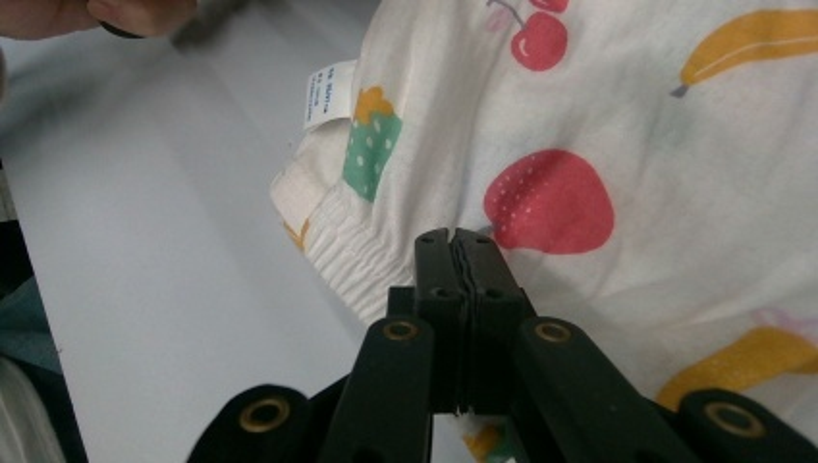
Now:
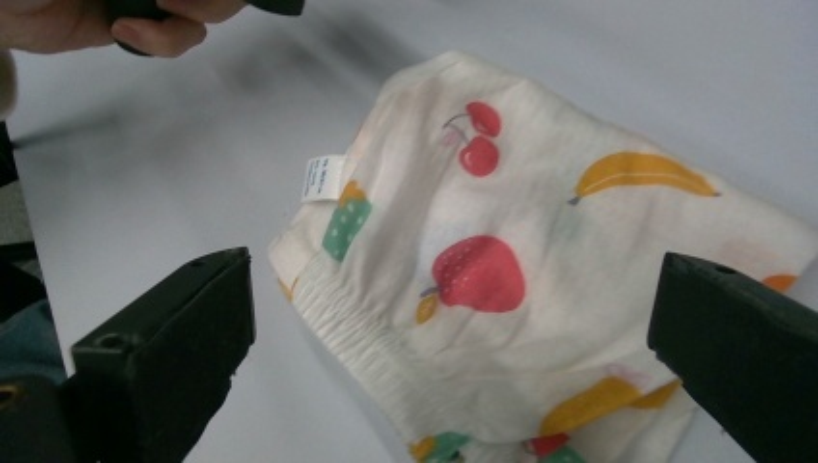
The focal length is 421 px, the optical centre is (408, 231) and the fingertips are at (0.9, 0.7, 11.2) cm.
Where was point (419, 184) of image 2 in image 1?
[461, 87]
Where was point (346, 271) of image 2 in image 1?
[379, 214]
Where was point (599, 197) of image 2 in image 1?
[719, 82]
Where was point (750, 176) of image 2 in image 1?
out of view
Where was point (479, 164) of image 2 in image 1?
[540, 53]
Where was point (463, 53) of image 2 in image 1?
out of view
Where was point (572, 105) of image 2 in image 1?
out of view
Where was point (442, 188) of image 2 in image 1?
[491, 90]
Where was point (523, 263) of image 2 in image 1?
[610, 183]
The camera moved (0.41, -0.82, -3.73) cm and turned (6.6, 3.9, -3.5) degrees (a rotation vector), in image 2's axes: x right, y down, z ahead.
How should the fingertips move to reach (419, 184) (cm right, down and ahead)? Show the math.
In image 1: (461, 87)
Lens distortion: small
With the camera's turn undone = (461, 87) rotated by (-6.6, -3.9, 3.5) degrees = (438, 143)
Parallax in y = 143 - 184 = -41 px
Pixels from centre = 143 - 231 = -88 px
Depth = (focal length × move down - pixels from centre × move ahead) / parallax = (421 × (-0.82) - (-88) × (-3.73)) / (-41) = (-345.22 - 328.24) / (-41) = -673.46 / (-41) = 16.4 cm
Right of the camera = (x - centre x) × depth / focal length = (419 - 408) × 16.4 / 421 = 0.4 cm
Down from the camera = (y - centre y) × depth / focal length = (184 - 231) × 16.4 / 421 = -1.8 cm
Offset = (right, down, depth) - fingertips = (0.4, -1.8, 16.4) - (0.9, 0.7, 11.2) = (-0.5, -2.5, 5.2) cm
Between the fingers? no
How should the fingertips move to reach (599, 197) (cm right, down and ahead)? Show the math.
In image 1: (719, 82)
Lens distortion: small
With the camera's turn undone = (719, 82) rotated by (-6.6, -3.9, 3.5) degrees = (675, 157)
Parallax in x = 675 - 599 = 76 px
Pixels from centre = 675 - 408 = 267 px
Depth = (focal length × move right - pixels from centre × move ahead) / parallax = (421 × 0.41 - 267 × (-3.73)) / 76 = (172.61 - (-995.91)) / 76 = 1168.52 / 76 = 15.4 cm
Right of the camera = (x - centre x) × depth / focal length = (599 - 408) × 15.4 / 421 = 7.0 cm
Down from the camera = (y - centre y) × depth / focal length = (197 - 231) × 15.4 / 421 = -1.2 cm
Offset = (right, down, depth) - fingertips = (7.0, -1.2, 15.4) - (0.9, 0.7, 11.2) = (6.1, -1.9, 4.2) cm
Between the fingers? no
